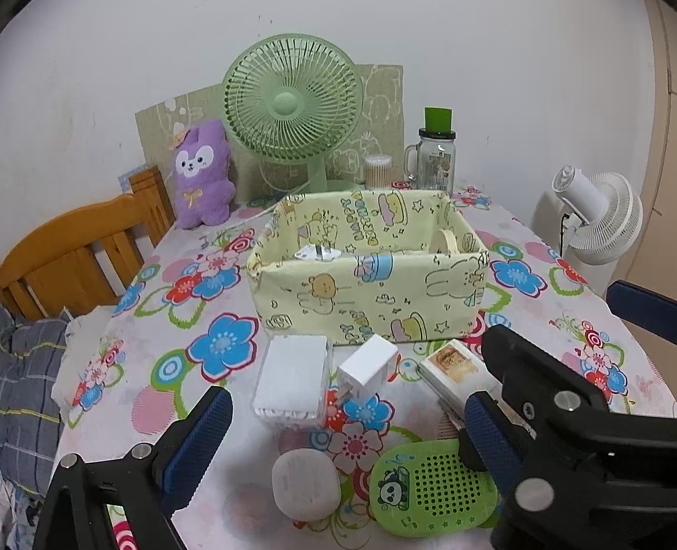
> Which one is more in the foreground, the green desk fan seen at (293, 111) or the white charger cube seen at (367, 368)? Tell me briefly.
The white charger cube, I think.
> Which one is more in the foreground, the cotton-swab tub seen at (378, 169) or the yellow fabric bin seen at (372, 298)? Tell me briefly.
The yellow fabric bin, I think.
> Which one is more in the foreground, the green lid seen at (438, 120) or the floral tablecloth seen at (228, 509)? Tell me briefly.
The floral tablecloth, I think.
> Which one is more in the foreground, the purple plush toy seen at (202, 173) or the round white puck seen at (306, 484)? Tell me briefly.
The round white puck, I think.
